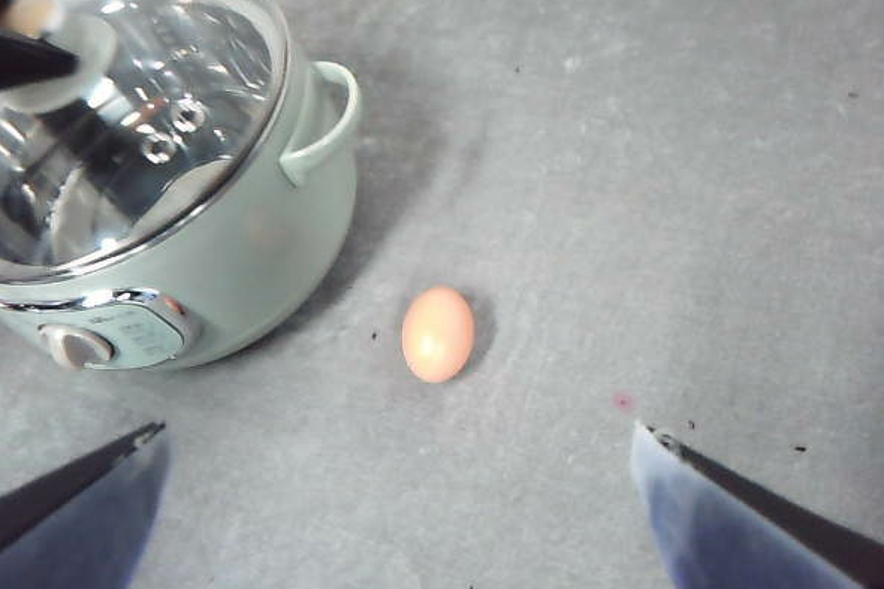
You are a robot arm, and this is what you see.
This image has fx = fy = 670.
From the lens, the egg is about thirty-eight centimetres away.
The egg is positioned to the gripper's right.
